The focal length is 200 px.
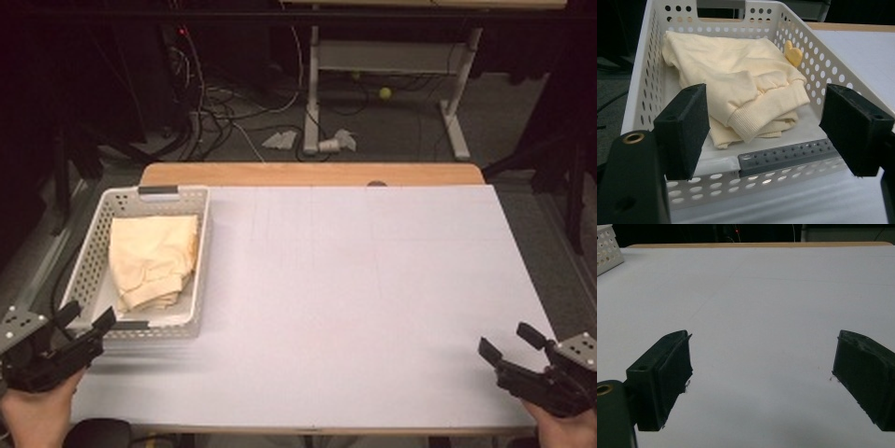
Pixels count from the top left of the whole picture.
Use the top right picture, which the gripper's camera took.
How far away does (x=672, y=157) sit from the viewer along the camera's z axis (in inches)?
3.10

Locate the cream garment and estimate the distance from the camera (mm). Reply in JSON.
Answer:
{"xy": [740, 84], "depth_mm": 206}

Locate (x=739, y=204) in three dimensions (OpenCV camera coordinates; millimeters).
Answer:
(-6, 83, 181)

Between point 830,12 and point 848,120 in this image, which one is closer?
point 848,120

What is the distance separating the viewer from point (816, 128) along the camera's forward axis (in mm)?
253

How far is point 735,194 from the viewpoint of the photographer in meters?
0.180

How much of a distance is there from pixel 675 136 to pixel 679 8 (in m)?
0.301

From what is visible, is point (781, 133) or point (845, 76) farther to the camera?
point (781, 133)

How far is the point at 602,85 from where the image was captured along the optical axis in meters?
1.229

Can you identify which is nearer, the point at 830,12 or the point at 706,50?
the point at 706,50

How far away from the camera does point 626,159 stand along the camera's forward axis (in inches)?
2.52

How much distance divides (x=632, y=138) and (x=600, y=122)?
118.5cm

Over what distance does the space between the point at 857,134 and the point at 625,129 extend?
0.424ft

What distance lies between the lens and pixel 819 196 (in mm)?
192

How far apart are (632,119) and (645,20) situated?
5.97 inches

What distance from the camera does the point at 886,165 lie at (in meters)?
0.073

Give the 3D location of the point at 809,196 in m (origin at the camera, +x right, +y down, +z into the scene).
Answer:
(0.062, 0.081, 0.191)

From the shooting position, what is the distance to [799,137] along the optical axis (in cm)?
24.0
